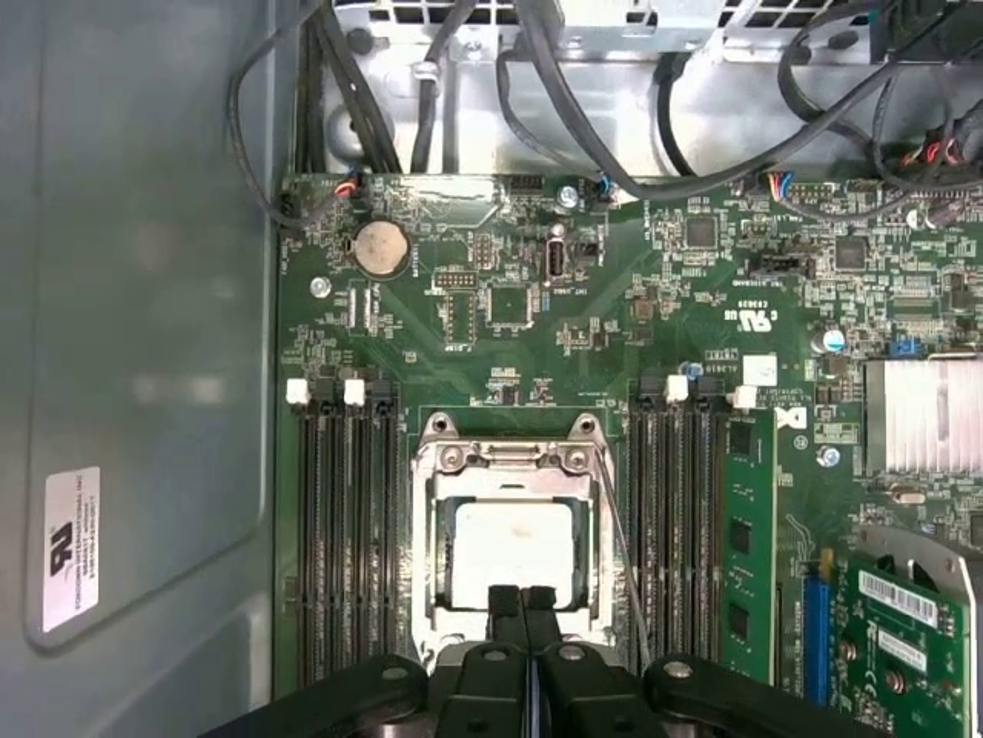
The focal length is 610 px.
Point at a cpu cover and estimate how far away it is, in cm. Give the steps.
Position in the image: (507, 458)
Edge pixels: (413, 536), (613, 536)
Apparent span = 613 - 413 = 200 px
Actual span ≈ 7.5 cm
Depth = focal length × actual span / apparent span = 610 × 7.5 / 200 = 22.9 cm
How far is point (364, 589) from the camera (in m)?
0.228
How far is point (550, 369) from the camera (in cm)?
23.3
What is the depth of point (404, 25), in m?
0.242
